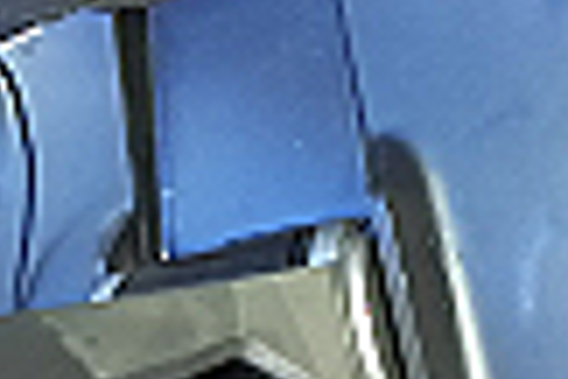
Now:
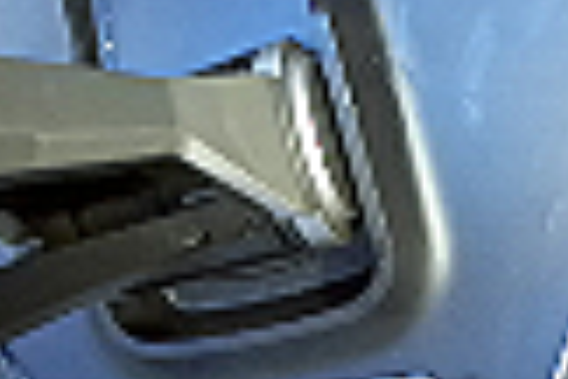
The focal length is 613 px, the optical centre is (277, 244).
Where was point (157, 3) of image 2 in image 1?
[217, 159]
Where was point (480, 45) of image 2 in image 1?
[535, 237]
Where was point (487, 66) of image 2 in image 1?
[541, 258]
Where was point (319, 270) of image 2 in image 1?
out of view
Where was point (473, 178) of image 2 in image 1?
[525, 369]
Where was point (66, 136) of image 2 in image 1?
[141, 372]
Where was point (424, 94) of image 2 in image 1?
[478, 280]
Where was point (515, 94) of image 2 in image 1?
out of view
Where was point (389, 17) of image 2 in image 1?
[444, 199]
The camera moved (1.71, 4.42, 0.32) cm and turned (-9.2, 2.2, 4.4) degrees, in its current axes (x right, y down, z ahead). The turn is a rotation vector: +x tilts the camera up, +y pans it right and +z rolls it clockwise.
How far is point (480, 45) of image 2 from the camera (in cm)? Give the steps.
Match in image 1: (535, 237)
Lens distortion: small
Without the rotation = (535, 237) rotated by (9.2, -2.2, -4.4) degrees = (507, 119)
Parallax in y = 119 - 45 = 74 px
Pixels from centre = 119 - 244 = -125 px
Depth = (focal length * move down - pixels from centre * move ahead) / parallax = (613 * 4.42 - (-125) * 0.32) / 74 = (2709.46 - (-40)) / 74 = 2749.46 / 74 = 37.2 cm
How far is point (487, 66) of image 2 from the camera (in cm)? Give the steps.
Match in image 1: (541, 258)
Lens distortion: small
Without the rotation = (541, 258) rotated by (9.2, -2.2, -4.4) degrees = (513, 140)
Parallax in y = 140 - 66 = 74 px
Pixels from centre = 140 - 244 = -104 px
Depth = (focal length * move down - pixels from centre * move ahead) / parallax = (613 * 4.42 - (-104) * 0.32) / 74 = (2709.46 - (-33.28)) / 74 = 2742.74 / 74 = 37.1 cm
